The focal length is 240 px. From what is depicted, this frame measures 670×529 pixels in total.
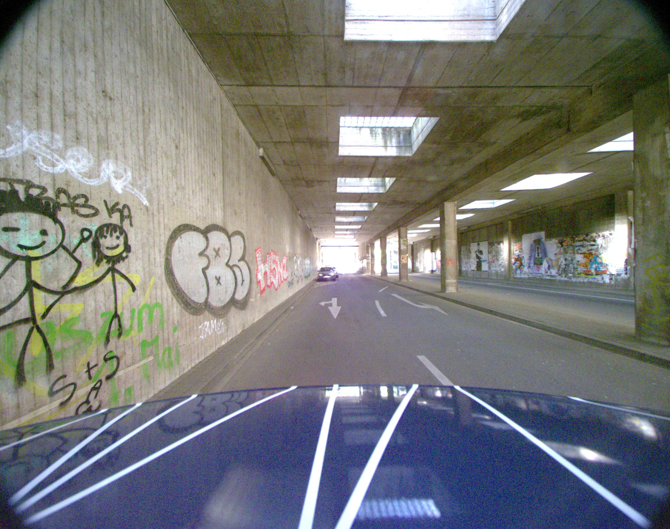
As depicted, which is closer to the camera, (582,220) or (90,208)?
(90,208)

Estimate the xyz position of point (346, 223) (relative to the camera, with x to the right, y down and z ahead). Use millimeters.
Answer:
(824, -3469, 18848)

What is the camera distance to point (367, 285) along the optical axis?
17.3 meters

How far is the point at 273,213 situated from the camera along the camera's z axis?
851 centimetres

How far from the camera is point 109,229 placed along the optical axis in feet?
7.37

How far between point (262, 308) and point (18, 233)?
5.48 meters

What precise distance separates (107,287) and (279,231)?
7.30 m

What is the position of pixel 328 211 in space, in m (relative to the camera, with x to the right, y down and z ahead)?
(-0.45, -3.43, 14.49)

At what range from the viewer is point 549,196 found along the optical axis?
39.9 feet

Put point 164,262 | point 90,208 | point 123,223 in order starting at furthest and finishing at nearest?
point 164,262, point 123,223, point 90,208

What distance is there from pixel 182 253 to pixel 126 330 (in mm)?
1251

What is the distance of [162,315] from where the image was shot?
2931 millimetres

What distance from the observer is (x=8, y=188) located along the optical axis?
1560 mm

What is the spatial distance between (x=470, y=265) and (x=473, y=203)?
10.1 meters

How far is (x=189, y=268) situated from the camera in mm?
3490

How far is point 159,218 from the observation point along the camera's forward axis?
9.51 ft

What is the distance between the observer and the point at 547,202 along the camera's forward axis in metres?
13.7

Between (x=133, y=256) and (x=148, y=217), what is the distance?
51 cm

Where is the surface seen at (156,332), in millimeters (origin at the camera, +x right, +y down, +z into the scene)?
(-2144, 773, 2800)

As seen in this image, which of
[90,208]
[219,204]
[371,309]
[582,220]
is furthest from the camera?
[582,220]

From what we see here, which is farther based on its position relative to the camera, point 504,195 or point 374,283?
point 374,283

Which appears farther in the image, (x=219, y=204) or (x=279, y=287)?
(x=279, y=287)

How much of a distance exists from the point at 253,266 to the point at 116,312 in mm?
3984
